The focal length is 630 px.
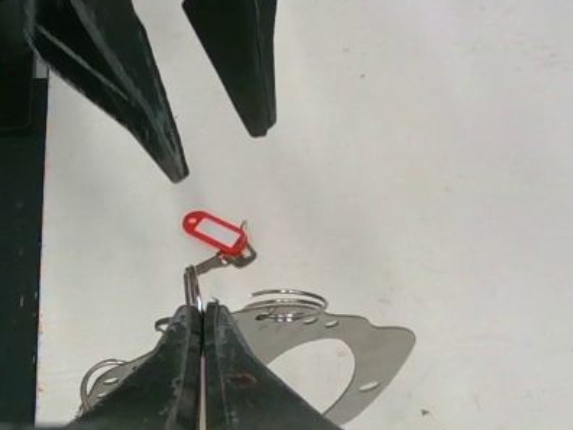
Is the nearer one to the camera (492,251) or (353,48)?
(492,251)

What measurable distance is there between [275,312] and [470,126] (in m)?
0.26

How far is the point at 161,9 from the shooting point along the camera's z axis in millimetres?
580

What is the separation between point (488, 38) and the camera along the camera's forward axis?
0.63 meters

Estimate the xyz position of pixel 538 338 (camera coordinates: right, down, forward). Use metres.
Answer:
(0.166, 0.082, 0.433)

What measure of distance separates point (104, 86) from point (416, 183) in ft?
1.05

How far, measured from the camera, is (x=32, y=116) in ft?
1.54

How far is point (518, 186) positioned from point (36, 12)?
41.0 cm

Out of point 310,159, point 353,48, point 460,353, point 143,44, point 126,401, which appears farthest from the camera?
point 353,48

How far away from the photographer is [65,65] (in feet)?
0.76

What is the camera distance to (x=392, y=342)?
41.1 centimetres

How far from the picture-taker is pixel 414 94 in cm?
56.5

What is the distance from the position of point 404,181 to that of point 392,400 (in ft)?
0.60

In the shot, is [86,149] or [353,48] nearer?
[86,149]

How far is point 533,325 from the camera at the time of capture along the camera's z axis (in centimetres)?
43.9

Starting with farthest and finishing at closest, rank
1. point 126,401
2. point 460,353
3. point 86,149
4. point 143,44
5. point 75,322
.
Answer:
point 86,149, point 460,353, point 75,322, point 143,44, point 126,401

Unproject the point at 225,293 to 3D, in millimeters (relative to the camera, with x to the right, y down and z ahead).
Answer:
(-41, 52, 410)

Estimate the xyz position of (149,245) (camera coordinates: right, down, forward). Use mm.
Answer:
(-95, 21, 422)

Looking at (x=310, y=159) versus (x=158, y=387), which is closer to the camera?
(x=158, y=387)

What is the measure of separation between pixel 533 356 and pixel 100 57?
338 millimetres

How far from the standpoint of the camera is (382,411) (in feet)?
1.25

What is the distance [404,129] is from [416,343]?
19.7cm

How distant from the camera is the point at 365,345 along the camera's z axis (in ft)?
1.33
